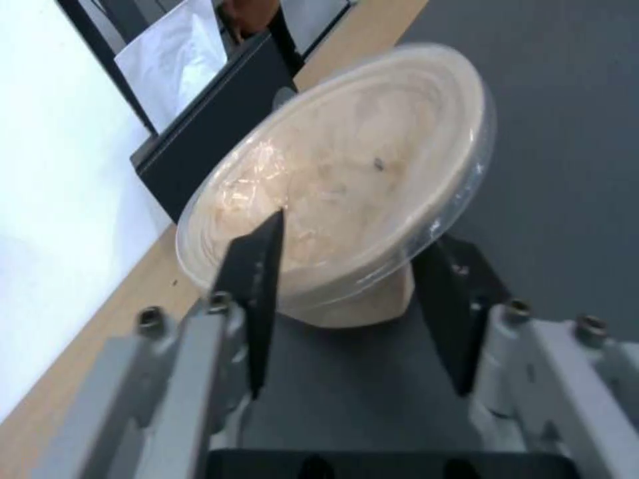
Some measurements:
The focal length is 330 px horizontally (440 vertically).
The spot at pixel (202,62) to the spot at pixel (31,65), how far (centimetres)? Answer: About 21.5 centimetres
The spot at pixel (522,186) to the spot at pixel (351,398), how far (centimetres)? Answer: About 12.8 centimetres
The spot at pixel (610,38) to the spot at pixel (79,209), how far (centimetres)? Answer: About 58.8 centimetres
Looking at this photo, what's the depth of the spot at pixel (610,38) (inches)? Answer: About 8.0 inches
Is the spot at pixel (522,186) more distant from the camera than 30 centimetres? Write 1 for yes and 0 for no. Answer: 0
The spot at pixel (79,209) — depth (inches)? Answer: About 18.0 inches
